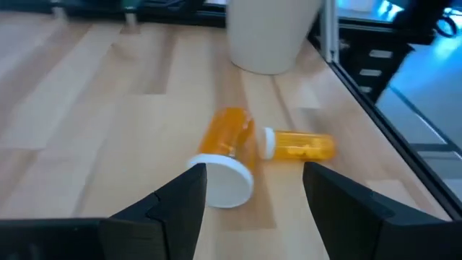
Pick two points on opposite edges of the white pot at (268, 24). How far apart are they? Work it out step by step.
Actual size ≈ 9.9 cm
Edge pixels: (228, 37), (305, 37)
Size in pixels = 305 - 228 = 77 px
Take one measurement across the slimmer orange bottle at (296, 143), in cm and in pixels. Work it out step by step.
Actual size ≈ 2.3 cm
Edge pixels: (296, 158), (297, 132)
Size in pixels = √((297 - 296)² + (158 - 132)²) = 26 px
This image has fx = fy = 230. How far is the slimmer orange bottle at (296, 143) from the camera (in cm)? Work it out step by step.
Distance = focal length · actual size / size in pixels = 230 · 2.3 / 26 = 20.3 cm
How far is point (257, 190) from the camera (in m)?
0.179
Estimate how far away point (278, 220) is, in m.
0.163
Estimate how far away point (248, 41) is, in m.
0.287
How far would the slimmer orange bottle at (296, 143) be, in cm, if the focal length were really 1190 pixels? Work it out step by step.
Distance = focal length · actual size / size in pixels = 1190 · 2.3 / 26 = 105.3 cm
